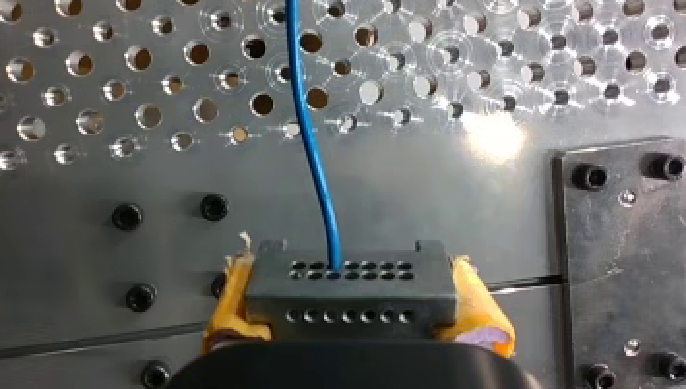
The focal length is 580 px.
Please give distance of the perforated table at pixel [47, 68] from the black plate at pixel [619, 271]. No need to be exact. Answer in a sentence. In the real scene, the perforated table at pixel [47, 68] and the black plate at pixel [619, 271] are separated by 222 millimeters, point to point.
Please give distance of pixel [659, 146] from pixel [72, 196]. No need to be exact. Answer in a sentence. In the real scene, pixel [659, 146] and pixel [72, 196] are separated by 216 millimeters, point to point.
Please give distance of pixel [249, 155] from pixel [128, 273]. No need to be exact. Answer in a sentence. In the real scene, pixel [249, 155] and pixel [128, 273] are separated by 62 millimeters, point to point.
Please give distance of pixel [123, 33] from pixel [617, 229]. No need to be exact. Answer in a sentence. In the real scene, pixel [123, 33] and pixel [617, 229] are separated by 194 millimeters, point to point.
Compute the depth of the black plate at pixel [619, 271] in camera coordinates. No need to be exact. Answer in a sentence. From the look of it, the black plate at pixel [619, 271] is 226 millimeters from the camera.
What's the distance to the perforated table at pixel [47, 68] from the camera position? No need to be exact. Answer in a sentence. From where the picture was taken, the perforated table at pixel [47, 68] is about 201 millimeters away.
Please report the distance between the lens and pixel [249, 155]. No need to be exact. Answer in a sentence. The camera is separated from pixel [249, 155] by 212 millimeters.
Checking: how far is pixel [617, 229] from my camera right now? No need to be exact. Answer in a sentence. In this image, the depth of pixel [617, 229] is roughly 224 millimeters.
